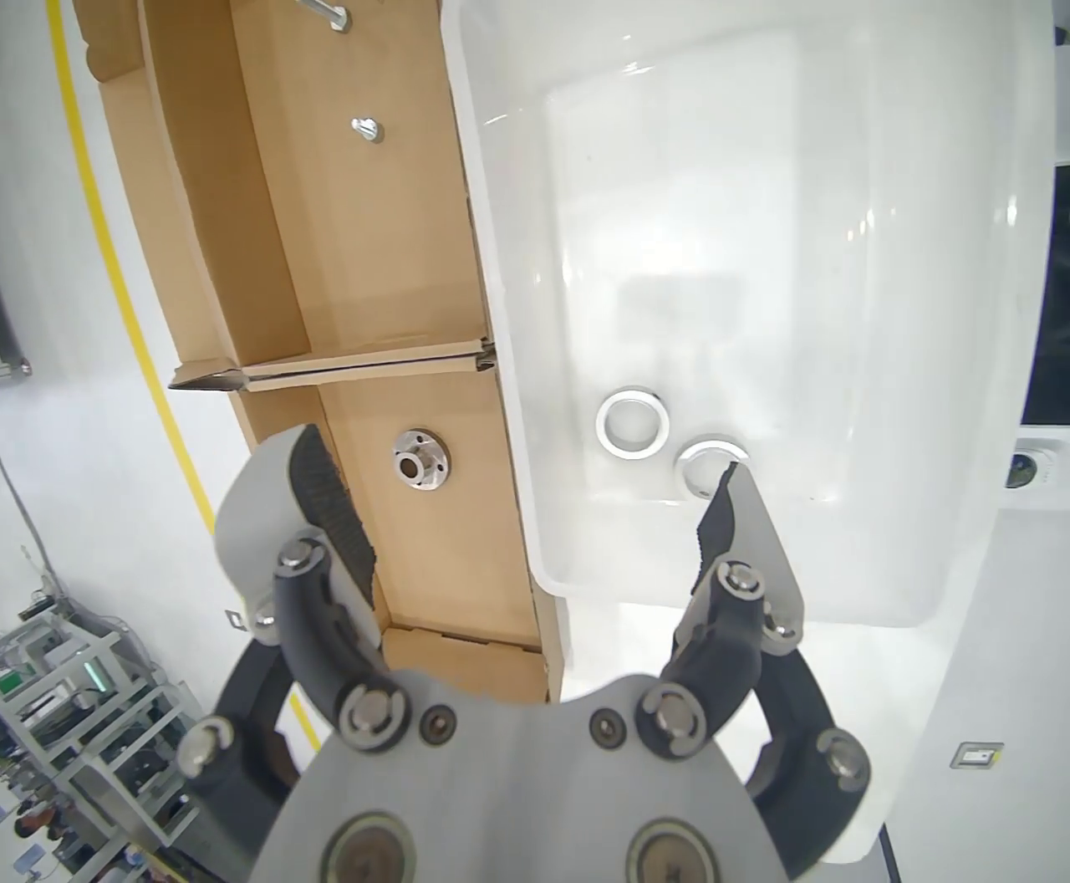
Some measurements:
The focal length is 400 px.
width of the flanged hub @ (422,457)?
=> Around 0.047 metres
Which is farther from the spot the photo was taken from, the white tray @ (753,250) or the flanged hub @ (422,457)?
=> The flanged hub
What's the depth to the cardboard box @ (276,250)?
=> Around 0.328 metres
